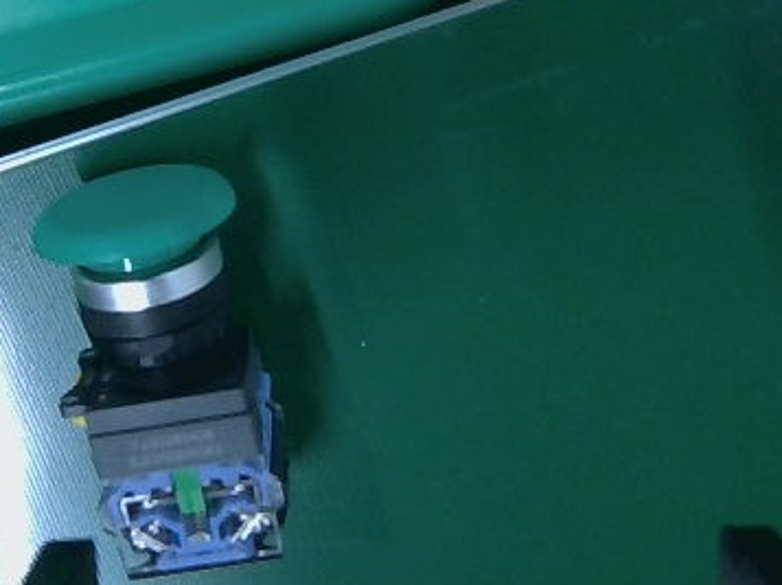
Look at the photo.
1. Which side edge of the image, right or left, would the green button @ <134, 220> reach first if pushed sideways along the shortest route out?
left
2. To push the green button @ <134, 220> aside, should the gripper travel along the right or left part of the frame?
left
